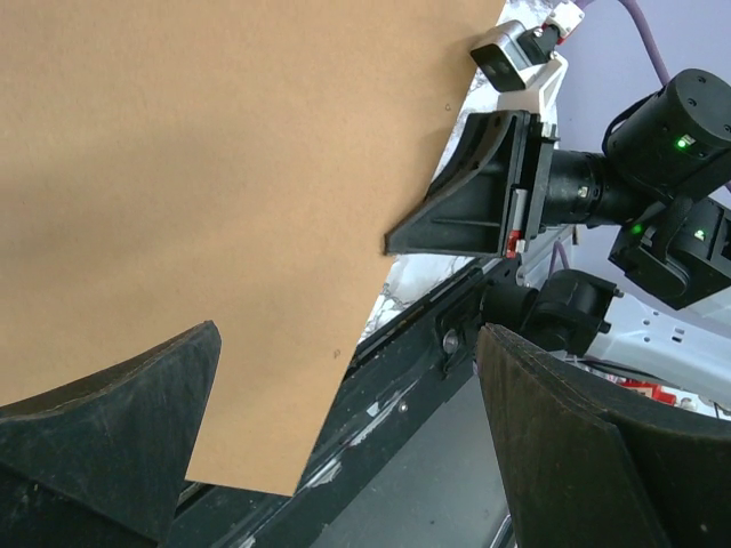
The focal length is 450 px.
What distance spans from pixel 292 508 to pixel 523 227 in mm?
302

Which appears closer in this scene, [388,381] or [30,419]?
[30,419]

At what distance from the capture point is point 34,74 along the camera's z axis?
0.21m

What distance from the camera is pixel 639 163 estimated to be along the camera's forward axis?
0.991 ft

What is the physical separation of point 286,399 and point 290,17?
242 millimetres

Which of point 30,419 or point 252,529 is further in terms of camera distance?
point 252,529

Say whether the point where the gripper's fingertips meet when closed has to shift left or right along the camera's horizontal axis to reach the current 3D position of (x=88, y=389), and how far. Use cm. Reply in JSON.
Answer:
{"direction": "left", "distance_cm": 5.0}

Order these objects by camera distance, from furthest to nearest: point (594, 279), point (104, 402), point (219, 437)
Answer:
point (594, 279) → point (219, 437) → point (104, 402)

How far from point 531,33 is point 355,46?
4.59 inches

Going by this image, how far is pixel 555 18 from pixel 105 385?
323 mm

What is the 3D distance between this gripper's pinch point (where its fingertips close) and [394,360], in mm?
327

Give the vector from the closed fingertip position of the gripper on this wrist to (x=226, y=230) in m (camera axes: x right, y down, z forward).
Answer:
(-0.080, -0.049, 0.123)

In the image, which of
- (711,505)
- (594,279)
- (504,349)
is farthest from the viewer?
(594,279)

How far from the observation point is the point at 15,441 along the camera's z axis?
0.205 ft

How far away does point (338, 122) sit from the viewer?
0.961 ft

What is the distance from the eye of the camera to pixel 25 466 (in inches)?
2.51

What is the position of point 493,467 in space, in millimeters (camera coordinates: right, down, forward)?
(190, 284, 672)

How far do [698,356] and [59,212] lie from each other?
516mm

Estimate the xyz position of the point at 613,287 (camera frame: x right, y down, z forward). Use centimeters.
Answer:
(26.0, 0.8, 47.1)

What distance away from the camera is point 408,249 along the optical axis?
318mm

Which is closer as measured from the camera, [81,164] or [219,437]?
[81,164]

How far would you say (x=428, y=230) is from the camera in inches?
12.51

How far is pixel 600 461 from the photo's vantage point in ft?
0.24

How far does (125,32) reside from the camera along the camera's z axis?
0.757 feet

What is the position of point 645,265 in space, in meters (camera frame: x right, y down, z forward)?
(0.208, -0.011, 0.333)

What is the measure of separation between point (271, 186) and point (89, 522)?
0.23m

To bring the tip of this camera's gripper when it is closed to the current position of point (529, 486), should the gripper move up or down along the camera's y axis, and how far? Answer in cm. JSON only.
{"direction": "down", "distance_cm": 2.9}
